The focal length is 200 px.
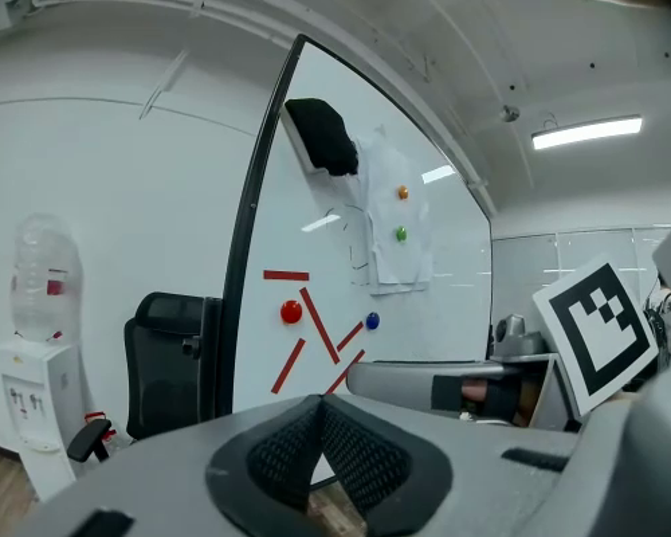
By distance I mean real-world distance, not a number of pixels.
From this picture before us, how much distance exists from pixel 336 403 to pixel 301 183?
0.273 m

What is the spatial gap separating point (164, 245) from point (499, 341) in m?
0.319

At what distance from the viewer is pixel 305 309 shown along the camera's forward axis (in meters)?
0.263

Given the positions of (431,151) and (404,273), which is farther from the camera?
(431,151)

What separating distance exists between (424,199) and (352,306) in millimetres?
352

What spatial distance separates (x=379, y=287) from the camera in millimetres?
354

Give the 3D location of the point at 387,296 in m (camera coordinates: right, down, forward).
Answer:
(0.096, 0.050, 0.371)

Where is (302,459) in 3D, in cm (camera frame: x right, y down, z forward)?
(-1.4, 9.1, 7.1)

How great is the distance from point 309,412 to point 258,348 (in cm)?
16.0

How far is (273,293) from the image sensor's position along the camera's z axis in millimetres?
238

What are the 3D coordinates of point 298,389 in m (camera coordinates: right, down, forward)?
(-0.049, 0.165, 0.242)

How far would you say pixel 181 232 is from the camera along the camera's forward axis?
7.18 inches

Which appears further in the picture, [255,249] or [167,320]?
[255,249]

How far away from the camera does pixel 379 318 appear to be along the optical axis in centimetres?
34.0

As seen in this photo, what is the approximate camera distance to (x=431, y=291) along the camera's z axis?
483 mm

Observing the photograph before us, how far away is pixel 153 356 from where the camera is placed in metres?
0.148

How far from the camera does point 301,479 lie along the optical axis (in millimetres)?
67

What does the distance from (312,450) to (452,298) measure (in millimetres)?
615

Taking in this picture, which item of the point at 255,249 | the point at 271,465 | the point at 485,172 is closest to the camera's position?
the point at 271,465

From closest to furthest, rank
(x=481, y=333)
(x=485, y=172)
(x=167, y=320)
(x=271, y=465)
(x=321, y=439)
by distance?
(x=271, y=465) → (x=321, y=439) → (x=167, y=320) → (x=481, y=333) → (x=485, y=172)

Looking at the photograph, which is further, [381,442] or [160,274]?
[160,274]

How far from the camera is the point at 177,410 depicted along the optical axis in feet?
0.495

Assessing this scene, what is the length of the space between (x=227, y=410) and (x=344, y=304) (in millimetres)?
216
